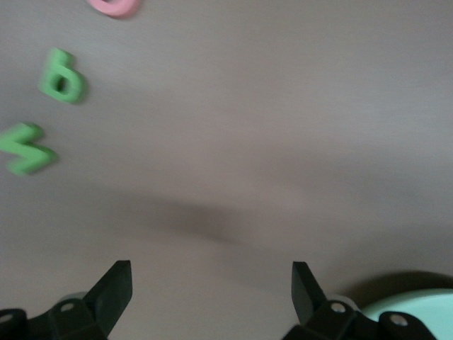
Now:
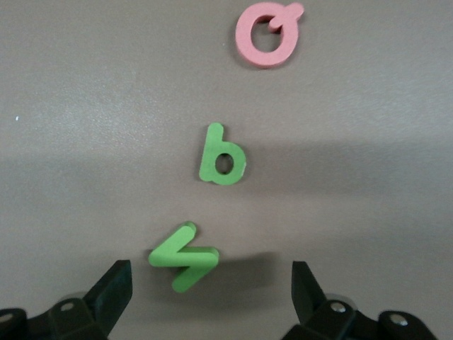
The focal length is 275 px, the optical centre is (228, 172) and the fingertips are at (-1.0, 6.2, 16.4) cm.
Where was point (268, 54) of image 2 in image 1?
[108, 4]
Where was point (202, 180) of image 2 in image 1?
[40, 91]
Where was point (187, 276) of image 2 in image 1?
[20, 163]
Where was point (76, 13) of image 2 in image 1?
out of view
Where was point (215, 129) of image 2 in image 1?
[56, 54]
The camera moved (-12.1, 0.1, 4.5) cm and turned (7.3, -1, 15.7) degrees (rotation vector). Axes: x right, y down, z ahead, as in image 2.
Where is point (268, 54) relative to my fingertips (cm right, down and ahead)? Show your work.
In image 1: (108, 4)
Lens distortion: small
Without the rotation = (108, 4) rotated by (-7.3, 1, -15.7) degrees = (87, 84)
Disparity in x = 87 - 268 = -181 px
Pixels from centre = 87 - 228 = -141 px
Depth = (focal length · move right - pixels from centre · move ahead) / disparity = (275 · (-12.1) - (-141) · 4.5) / (-181) = (-3327.5 - (-634.5)) / (-181) = -2693 / (-181) = 14.9 cm
Right of the camera = (x - centre x) · depth / focal length = (268 - 228) · 14.9 / 275 = 2.2 cm
Down from the camera = (y - centre y) · depth / focal length = (54 - 172) · 14.9 / 275 = -6.4 cm
From the fingertips = (right, down, depth) - fingertips = (2.2, -6.4, 14.9) - (-1.0, 6.2, 16.4) = (3.2, -12.6, -1.5) cm
Between the fingers? no
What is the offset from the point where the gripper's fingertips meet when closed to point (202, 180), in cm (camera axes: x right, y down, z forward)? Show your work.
In image 1: (40, 91)
Lens distortion: small
Without the rotation = (40, 91) rotated by (-7.3, 1, -15.7) degrees = (40, 179)
Disparity in x = 40 - 202 = -162 px
Pixels from centre = 40 - 228 = -188 px
Depth = (focal length · move right - pixels from centre · move ahead) / disparity = (275 · (-12.1) - (-188) · 4.5) / (-162) = (-3327.5 - (-846)) / (-162) = -2481.5 / (-162) = 15.3 cm
Right of the camera = (x - centre x) · depth / focal length = (202 - 228) · 15.3 / 275 = -1.4 cm
Down from the camera = (y - centre y) · depth / focal length = (180 - 172) · 15.3 / 275 = 0.4 cm
From the fingertips = (right, down, depth) - fingertips = (-1.4, 0.4, 15.3) - (-1.0, 6.2, 16.4) = (-0.4, -5.8, -1.1) cm
Between the fingers? no
